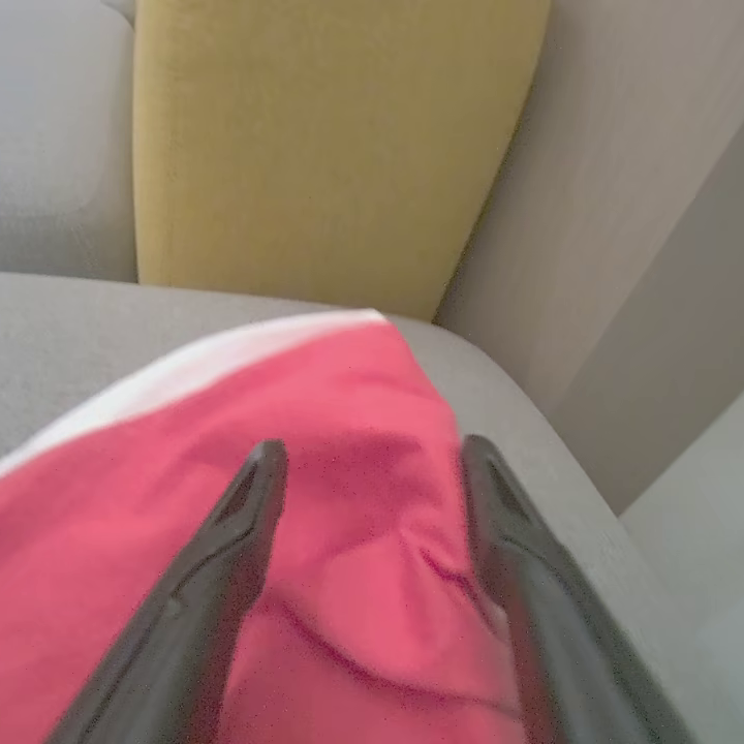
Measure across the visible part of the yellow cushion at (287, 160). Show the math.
True size: about 31.3 cm
Opposite edges: (132, 160), (502, 160)
Apparent size = 502 - 132 = 370 px
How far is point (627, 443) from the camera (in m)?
0.514
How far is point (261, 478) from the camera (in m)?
0.095
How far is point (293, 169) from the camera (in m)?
0.398
